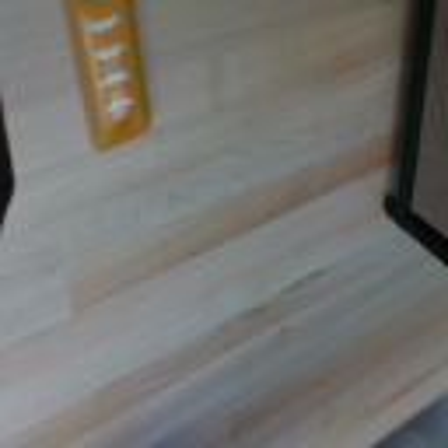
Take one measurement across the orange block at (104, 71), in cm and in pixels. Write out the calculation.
Real span ≈ 4.6 cm
Edges: (82, 76), (140, 65)
Span in the image = √((140 - 82)² + (76 - 65)²) = 59 px
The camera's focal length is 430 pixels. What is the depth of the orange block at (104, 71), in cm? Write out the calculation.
Distance from the camera = focal length · real span / span in the image = 430 · 4.6 / 59 = 33.5 cm
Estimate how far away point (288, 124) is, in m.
0.458
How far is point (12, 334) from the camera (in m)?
0.397
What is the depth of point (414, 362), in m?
0.697
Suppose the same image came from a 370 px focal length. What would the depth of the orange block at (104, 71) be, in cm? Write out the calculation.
Distance from the camera = focal length · real span / span in the image = 370 · 4.6 / 59 = 28.8 cm
